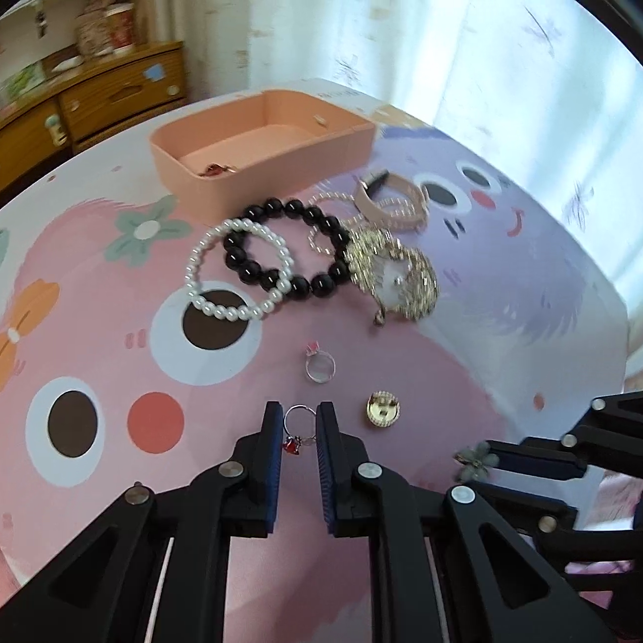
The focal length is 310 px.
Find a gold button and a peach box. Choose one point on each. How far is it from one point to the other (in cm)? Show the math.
Gold button: pixel (383, 408), depth ≈ 15.5 cm
Peach box: pixel (265, 148), depth ≈ 26.5 cm
Offset across the image ≈ 24.1 cm
Depth offset = 26.5 - 15.5 = 11.0 cm
Straight-line distance = sqrt(offset across the image^2 + depth offset^2) = sqrt(24.1^2 + 11.0^2) = 26.5 cm
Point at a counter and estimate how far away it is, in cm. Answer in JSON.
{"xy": [96, 305], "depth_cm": 17.5}
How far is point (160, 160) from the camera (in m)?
0.201
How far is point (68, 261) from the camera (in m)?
0.191
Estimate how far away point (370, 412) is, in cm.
15.4
